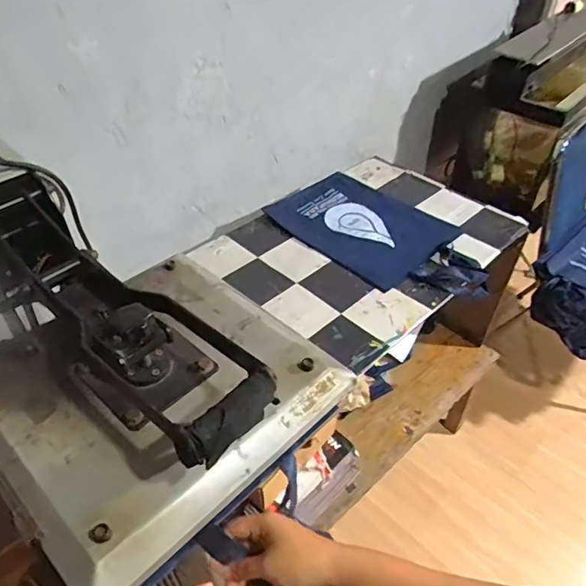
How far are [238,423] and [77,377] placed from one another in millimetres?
260

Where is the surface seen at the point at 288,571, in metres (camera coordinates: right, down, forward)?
(-0.005, 0.263, 0.451)

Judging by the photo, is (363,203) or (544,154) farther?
(544,154)

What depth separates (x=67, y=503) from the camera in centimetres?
49.2

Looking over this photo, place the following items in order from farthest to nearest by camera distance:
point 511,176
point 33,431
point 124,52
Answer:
point 511,176 > point 124,52 > point 33,431

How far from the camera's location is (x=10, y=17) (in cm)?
78.6

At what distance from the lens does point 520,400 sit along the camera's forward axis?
1.872 meters

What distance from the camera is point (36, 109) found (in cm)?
86.3

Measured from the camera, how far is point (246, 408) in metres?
0.485

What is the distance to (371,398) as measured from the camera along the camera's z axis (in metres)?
1.341

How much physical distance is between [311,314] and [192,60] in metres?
0.576

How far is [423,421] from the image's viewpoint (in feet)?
4.432

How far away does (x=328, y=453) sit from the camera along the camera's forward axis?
44.74 inches

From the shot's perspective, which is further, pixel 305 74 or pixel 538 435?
pixel 538 435

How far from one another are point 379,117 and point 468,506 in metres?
1.303

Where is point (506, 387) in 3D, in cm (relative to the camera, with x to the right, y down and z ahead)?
(83.2, 36.8, 188.4)

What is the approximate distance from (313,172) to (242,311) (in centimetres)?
106.2

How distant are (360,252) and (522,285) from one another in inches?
54.33

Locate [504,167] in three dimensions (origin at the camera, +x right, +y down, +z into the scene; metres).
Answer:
(0.740, -0.436, 1.727)

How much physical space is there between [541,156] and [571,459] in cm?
103.7

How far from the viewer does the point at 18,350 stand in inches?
24.71

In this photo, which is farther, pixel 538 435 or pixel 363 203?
pixel 538 435

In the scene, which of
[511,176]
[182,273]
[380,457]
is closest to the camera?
[182,273]
